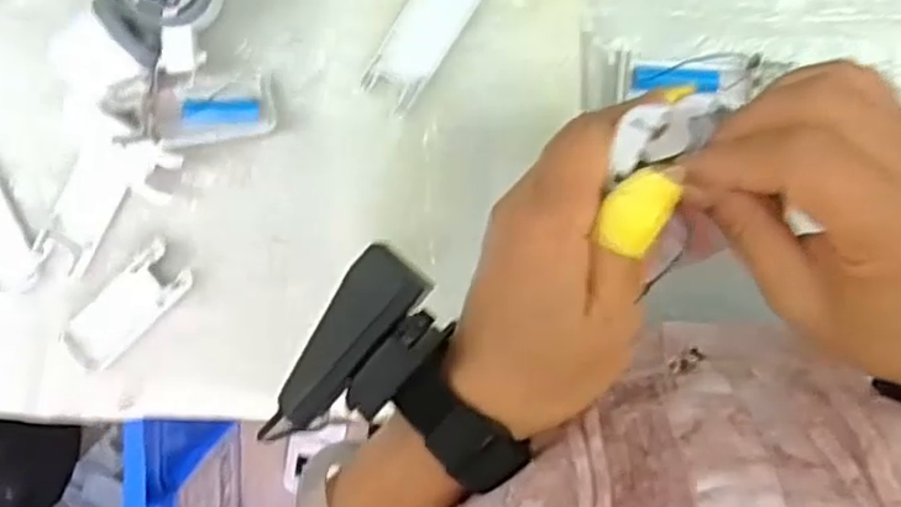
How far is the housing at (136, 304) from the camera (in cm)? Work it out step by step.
Edge pixels: (85, 367), (188, 268)
Actual span ≈ 10.0 cm
Apparent span = √((188 - 85)² + (367 - 268)²) = 143 px
Focal length ≈ 780 px
Depth = focal length · actual span / apparent span = 780 · 10.0 / 143 = 54.5 cm
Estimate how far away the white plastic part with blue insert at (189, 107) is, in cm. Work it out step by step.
Edge pixels: (103, 113), (275, 107)
Actual span ≈ 11.3 cm
Apparent span = √((275 - 103)² + (113 - 107)²) = 172 px
Depth = focal length · actual span / apparent span = 780 · 11.3 / 172 = 51.2 cm
